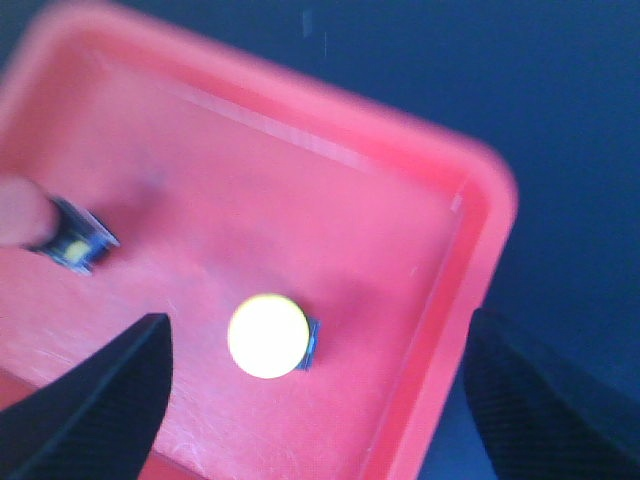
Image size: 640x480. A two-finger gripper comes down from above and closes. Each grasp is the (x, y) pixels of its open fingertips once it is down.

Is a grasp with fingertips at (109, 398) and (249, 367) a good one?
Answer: No

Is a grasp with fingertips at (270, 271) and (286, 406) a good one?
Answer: Yes

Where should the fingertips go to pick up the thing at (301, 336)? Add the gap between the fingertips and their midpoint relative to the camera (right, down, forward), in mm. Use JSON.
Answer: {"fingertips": [[268, 396], [284, 281]], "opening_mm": 59, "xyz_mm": [-22, 59, 261]}

